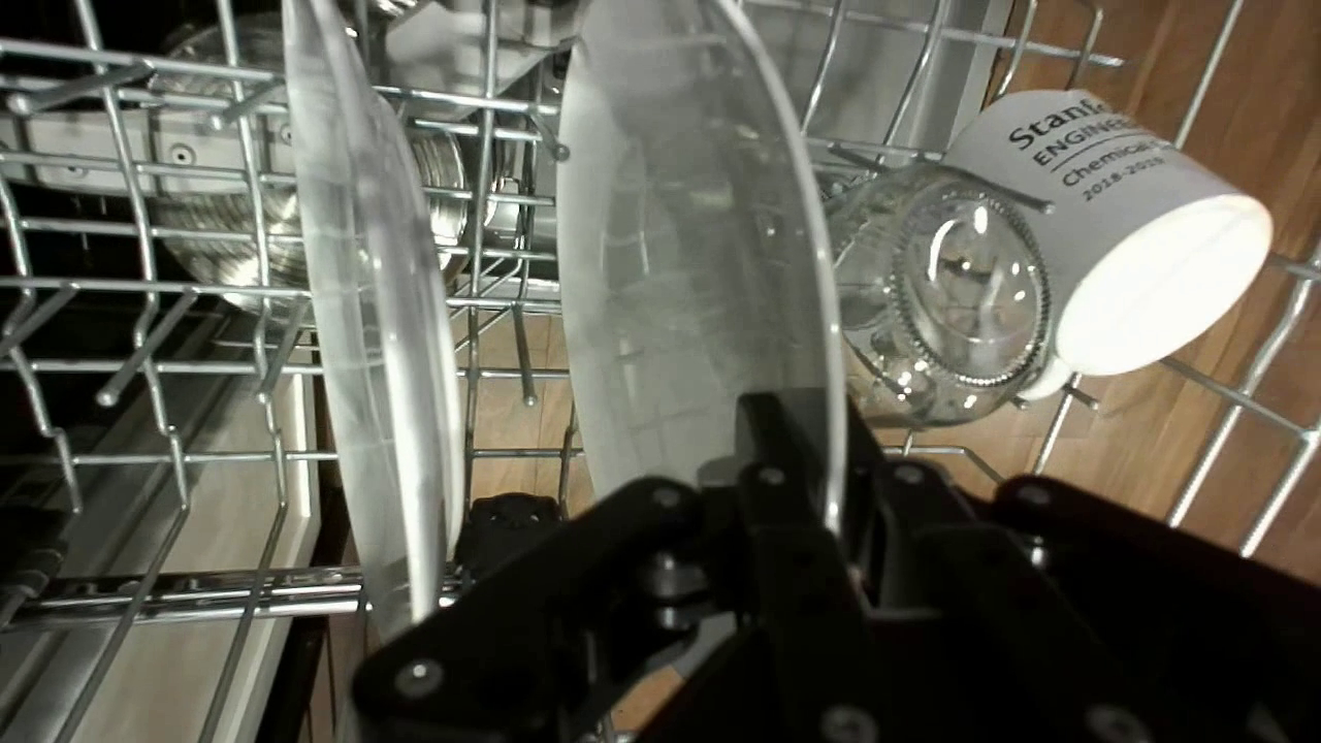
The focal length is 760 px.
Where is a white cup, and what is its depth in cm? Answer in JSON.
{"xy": [1153, 235], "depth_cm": 25.5}
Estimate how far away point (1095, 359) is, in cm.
29.3
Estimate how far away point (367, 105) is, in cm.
14.6
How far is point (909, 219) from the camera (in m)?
0.203
